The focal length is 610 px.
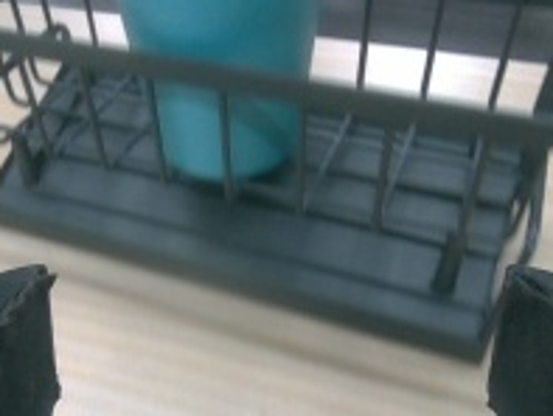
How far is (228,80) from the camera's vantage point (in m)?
0.188

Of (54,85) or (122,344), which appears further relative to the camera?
(54,85)

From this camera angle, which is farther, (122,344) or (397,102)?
(122,344)

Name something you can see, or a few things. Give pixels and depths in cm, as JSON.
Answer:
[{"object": "teal cup", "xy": [225, 49], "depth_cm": 19.3}, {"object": "basket", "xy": [352, 271], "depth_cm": 23.8}]

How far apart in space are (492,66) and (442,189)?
0.175 meters

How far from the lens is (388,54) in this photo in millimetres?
404

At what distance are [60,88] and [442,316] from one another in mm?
210

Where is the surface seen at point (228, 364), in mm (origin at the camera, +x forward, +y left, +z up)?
(229, 19, -60)

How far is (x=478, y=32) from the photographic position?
1800 millimetres

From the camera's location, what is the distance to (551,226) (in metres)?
0.288

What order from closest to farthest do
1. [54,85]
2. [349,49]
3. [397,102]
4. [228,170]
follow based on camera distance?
1. [397,102]
2. [228,170]
3. [54,85]
4. [349,49]

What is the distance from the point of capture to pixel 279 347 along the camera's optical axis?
9.27 inches

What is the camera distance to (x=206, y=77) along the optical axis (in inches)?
7.51

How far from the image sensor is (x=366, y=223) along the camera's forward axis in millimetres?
247

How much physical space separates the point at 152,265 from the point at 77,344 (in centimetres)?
4.8

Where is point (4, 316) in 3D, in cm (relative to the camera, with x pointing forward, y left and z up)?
(7.8, 3.7, -1.4)

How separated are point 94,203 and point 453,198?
0.499ft

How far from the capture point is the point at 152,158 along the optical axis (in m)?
0.278
